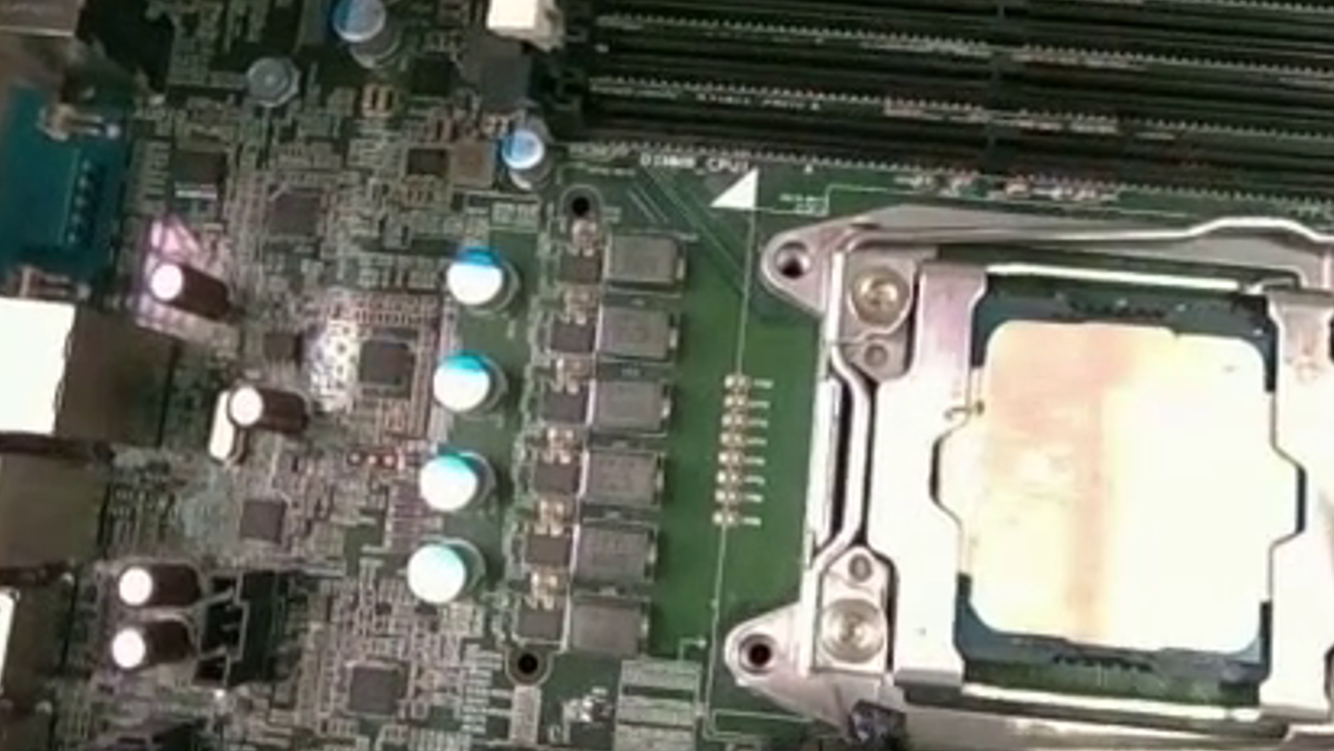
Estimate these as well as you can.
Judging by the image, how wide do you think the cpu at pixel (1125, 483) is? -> 4.9 centimetres
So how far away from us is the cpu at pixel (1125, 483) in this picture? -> 17.5 centimetres
